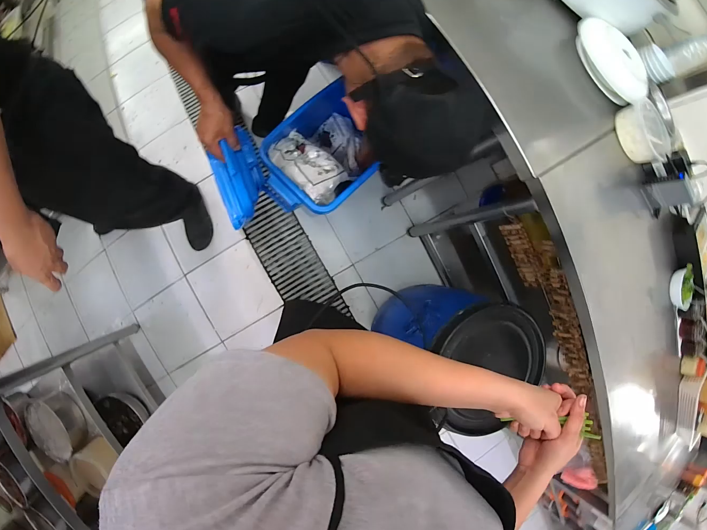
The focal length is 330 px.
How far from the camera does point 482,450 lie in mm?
1471

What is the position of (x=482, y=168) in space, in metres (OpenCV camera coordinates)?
(0.619, -0.466, 1.452)

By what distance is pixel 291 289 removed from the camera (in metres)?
1.289

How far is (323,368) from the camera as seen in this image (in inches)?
10.95

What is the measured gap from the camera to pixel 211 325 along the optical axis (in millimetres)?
1207

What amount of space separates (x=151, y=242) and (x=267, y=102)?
0.727 meters

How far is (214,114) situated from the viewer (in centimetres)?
55.4

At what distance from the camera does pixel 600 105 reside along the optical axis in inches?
20.23

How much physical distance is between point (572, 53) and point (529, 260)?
529 millimetres

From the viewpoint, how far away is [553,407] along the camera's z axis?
0.280 meters

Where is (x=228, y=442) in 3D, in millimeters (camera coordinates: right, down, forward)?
(-66, 92, 144)

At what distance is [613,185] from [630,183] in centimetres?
5.2

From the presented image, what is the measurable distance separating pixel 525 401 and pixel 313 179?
750 millimetres

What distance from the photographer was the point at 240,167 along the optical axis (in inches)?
26.15

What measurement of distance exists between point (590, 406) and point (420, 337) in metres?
0.522

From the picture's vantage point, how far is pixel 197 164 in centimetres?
120.4

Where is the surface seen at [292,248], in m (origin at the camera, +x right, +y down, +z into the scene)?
(-0.243, -0.066, 1.289)
